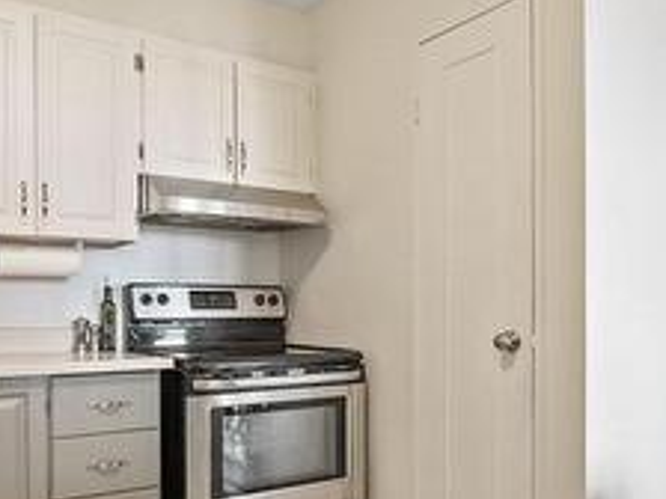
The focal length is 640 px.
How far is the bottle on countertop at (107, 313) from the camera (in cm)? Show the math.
Edges: (108, 282), (107, 353)
Actual span ≈ 29.3 cm
Span in pixels = √((108 − 107)² + (353 − 282)²) = 71 px
Distance from the camera = focal length × actual span ÷ span in pixels = 640 × 29.3 ÷ 71 = 264.1 cm
